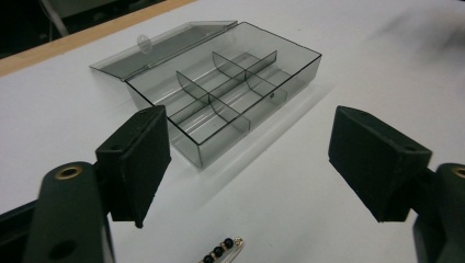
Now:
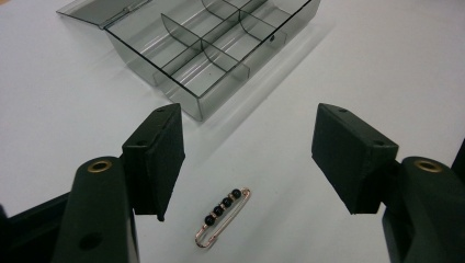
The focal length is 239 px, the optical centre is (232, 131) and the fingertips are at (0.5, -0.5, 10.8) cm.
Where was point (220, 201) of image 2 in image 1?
[211, 249]
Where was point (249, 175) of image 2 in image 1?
[244, 225]
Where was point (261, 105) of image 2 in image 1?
[261, 156]
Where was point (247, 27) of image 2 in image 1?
[252, 85]
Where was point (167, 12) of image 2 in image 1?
[182, 70]
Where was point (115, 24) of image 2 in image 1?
[135, 78]
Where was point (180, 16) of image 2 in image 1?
[193, 74]
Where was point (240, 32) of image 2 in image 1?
[246, 89]
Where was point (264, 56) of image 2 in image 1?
[266, 111]
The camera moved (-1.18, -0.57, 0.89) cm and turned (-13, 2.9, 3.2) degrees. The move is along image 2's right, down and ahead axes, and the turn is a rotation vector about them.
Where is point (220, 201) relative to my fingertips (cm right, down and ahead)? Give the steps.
Same point in image 1: (211, 249)
Lens distortion: small
Corrected for the turn = (211, 249) rotated by (13, -2.9, -3.2) degrees = (206, 189)
Parallax in x = 206 - 220 = -14 px
Pixels from centre = 206 - 232 = -26 px
Depth = (focal length * move right - pixels from centre * move ahead) / parallax = (239 * (-1.18) - (-26) * 0.89) / (-14) = (-282.02 - (-23.14)) / (-14) = -258.88 / (-14) = 18.5 cm
Right of the camera = (x - centre x) * depth / focal length = (220 - 232) * 18.5 / 239 = -0.9 cm
Down from the camera = (y - centre y) * depth / focal length = (201 - 131) * 18.5 / 239 = 5.4 cm
Offset = (right, down, depth) - fingertips = (-0.9, 5.4, 18.5) - (0.5, -0.5, 10.8) = (-1.4, 5.9, 7.7) cm
If I closed now, would that point be between the fingertips? no
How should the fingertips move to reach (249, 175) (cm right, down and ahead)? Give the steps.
Same point in image 1: (244, 225)
Lens distortion: small
Corrected for the turn = (244, 225) rotated by (13, -2.9, -3.2) degrees = (235, 166)
Parallax in x = 235 - 249 = -14 px
Pixels from centre = 235 - 232 = 3 px
Depth = (focal length * move right - pixels from centre * move ahead) / parallax = (239 * (-1.18) - 3 * 0.89) / (-14) = (-282.02 - 2.67) / (-14) = -284.69 / (-14) = 20.3 cm
Right of the camera = (x - centre x) * depth / focal length = (249 - 232) * 20.3 / 239 = 1.4 cm
Down from the camera = (y - centre y) * depth / focal length = (175 - 131) * 20.3 / 239 = 3.7 cm
Offset = (right, down, depth) - fingertips = (1.4, 3.7, 20.3) - (0.5, -0.5, 10.8) = (0.9, 4.2, 9.5) cm
If I closed now, would that point be between the fingertips? no
